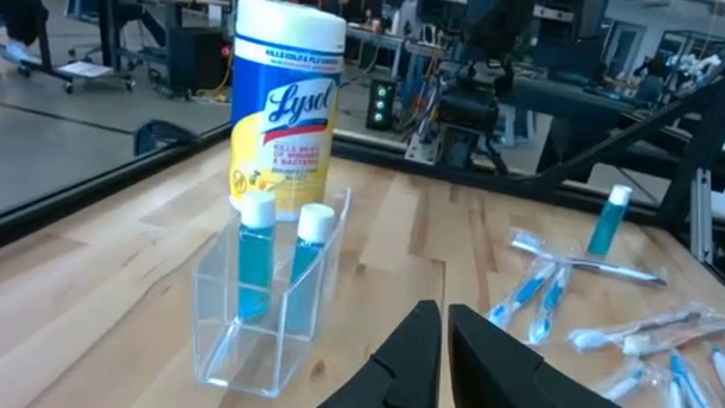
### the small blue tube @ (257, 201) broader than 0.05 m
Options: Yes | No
No

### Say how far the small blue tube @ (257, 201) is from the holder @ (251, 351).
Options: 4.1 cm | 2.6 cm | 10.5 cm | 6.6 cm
10.5 cm

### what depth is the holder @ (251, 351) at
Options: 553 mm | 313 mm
313 mm

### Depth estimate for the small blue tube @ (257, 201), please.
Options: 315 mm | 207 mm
315 mm

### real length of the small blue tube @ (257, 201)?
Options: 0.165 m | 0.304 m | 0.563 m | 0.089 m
0.089 m

